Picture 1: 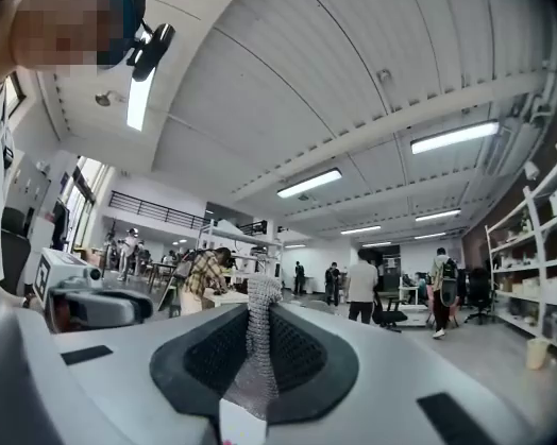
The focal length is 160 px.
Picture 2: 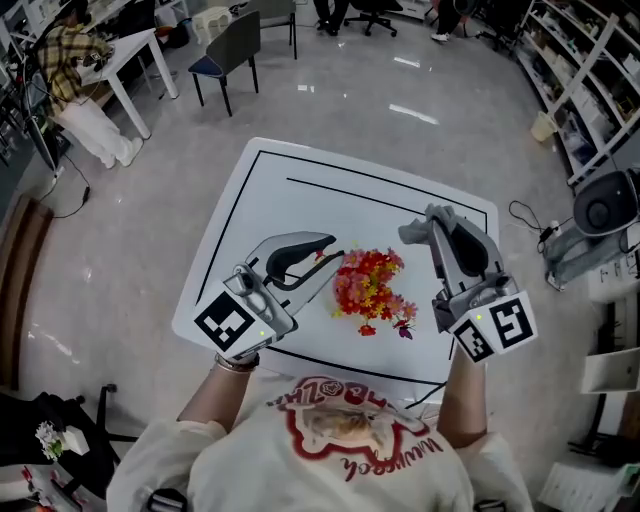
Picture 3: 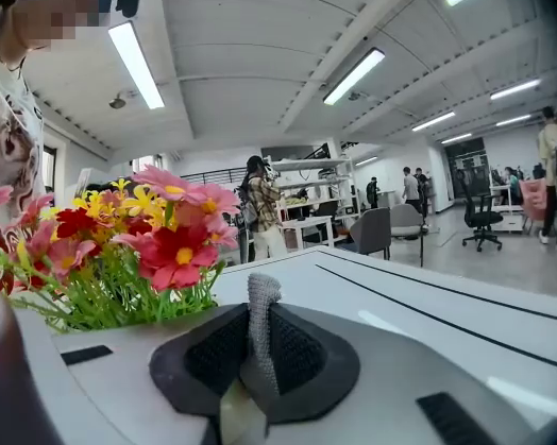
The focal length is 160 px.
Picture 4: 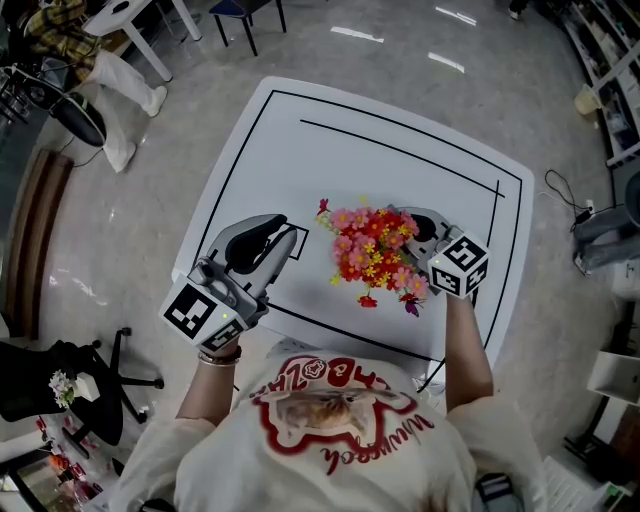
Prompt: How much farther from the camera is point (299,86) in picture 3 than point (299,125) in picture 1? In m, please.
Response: 0.31 meters

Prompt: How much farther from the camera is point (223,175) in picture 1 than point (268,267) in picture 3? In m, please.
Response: 2.70 meters

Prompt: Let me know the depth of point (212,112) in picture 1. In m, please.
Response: 1.70 meters

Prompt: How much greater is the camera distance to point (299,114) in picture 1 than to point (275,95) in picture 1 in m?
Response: 0.25 meters

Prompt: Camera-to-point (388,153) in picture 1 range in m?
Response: 2.25 meters

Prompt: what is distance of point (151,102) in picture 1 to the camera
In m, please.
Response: 1.33 meters

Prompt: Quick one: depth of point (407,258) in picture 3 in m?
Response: 2.38 meters

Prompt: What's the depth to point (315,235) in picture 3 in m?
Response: 2.63 meters

